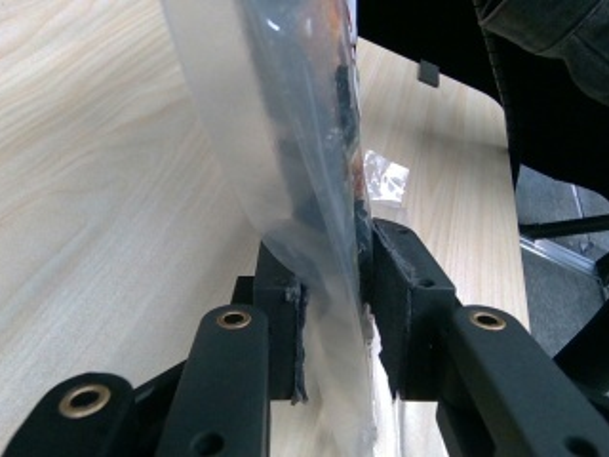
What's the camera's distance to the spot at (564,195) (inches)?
65.4 inches
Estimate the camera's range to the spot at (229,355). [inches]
2.5 inches
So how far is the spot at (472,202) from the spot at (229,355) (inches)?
10.5 inches
